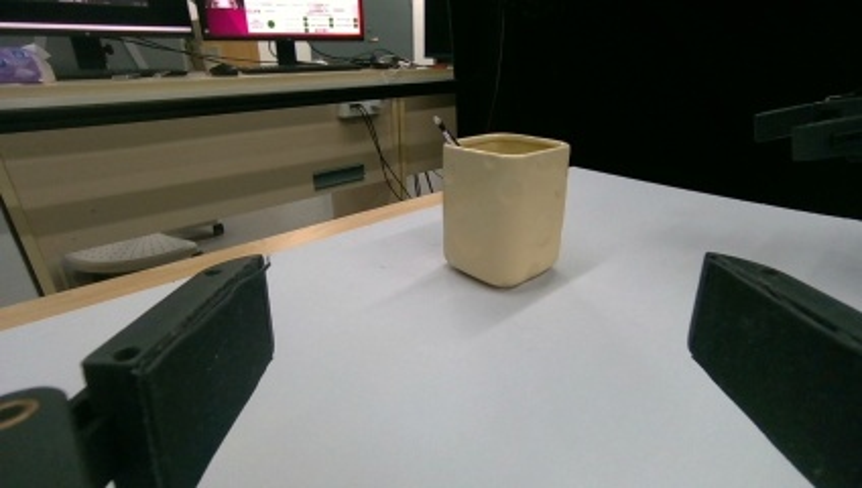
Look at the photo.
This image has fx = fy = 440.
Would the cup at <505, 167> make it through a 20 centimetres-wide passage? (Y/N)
Y
